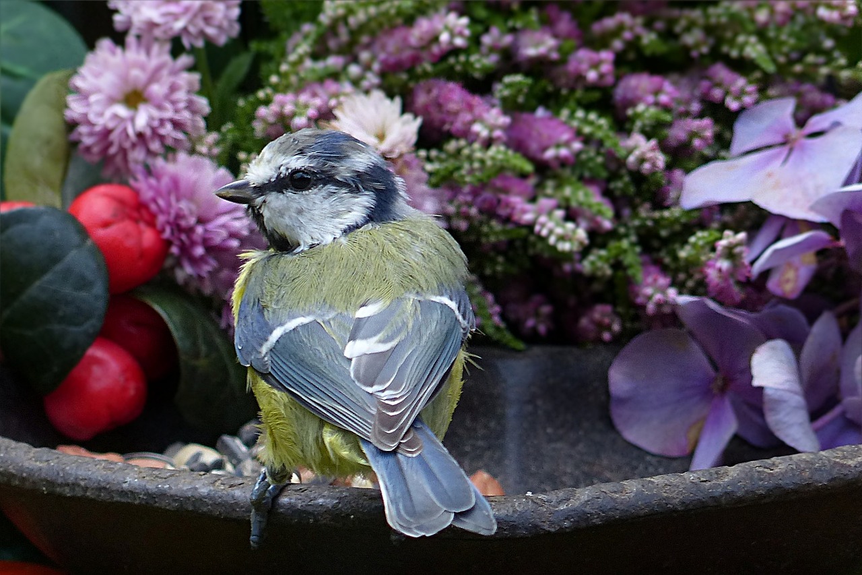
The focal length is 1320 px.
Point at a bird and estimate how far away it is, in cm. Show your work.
Position in the image: (353, 331)
Edge pixels: (302, 131), (402, 532)
Size in pixels = √((402 - 302)² + (532 - 131)²) = 413 px
True size ≈ 7.8 cm
Distance = focal length · true size / size in pixels = 1320 · 7.8 / 413 = 24.9 cm
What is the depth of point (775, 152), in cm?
32.8
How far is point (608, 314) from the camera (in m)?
0.358
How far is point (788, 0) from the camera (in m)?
0.353
